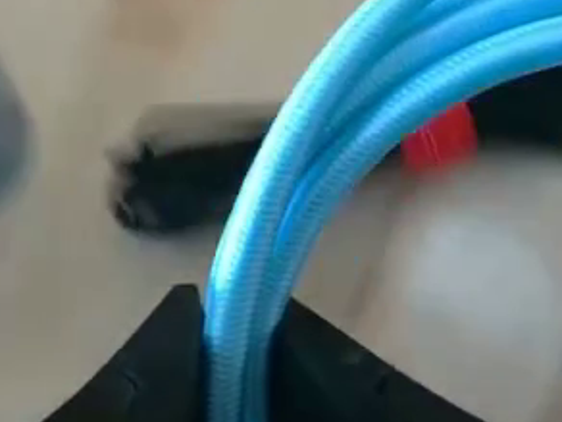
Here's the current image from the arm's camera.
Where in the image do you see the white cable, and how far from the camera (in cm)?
Not in view
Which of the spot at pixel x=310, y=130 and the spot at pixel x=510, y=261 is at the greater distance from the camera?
spot at pixel x=510, y=261
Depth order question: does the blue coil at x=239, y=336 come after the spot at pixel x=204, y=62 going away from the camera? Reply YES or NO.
NO
